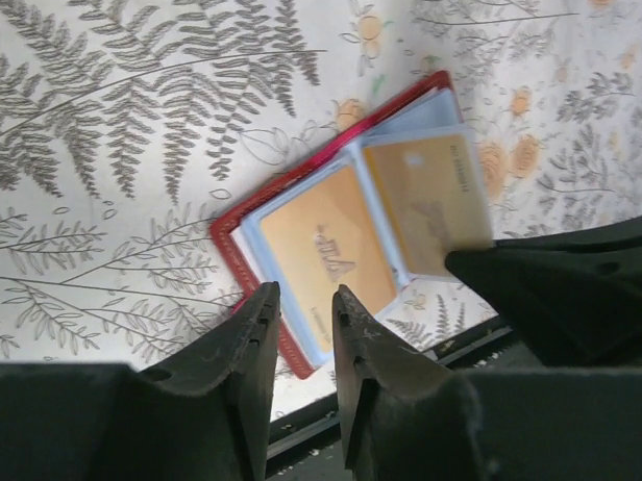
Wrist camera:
- Could you tell me how far to the left or right the red cover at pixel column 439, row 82 is from the fingers?
(A) right: 2.9 inches
(B) left: 2.9 inches
- A
- Would moving the gripper 3 inches in its pointing direction leave it still before the red cover?
(A) Yes
(B) No
- A
